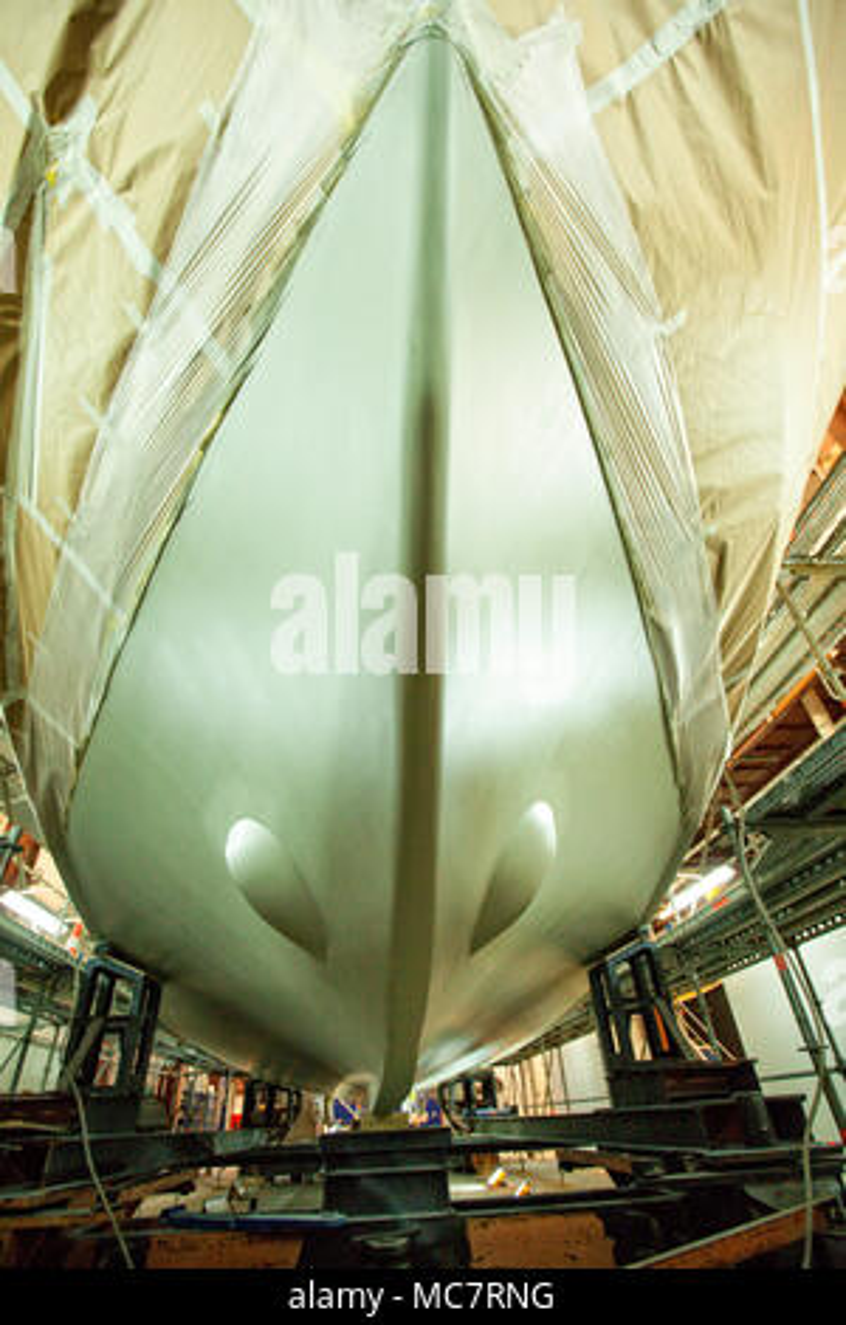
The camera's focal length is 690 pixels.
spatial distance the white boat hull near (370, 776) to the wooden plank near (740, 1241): 2.91 metres
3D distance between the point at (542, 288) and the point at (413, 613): 1.47 metres
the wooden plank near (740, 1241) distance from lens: 3.36 metres
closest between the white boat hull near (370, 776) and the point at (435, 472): the point at (435, 472)
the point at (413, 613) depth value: 3.07 metres
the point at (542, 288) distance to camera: 2.88 metres
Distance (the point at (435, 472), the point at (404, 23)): 1.66 metres
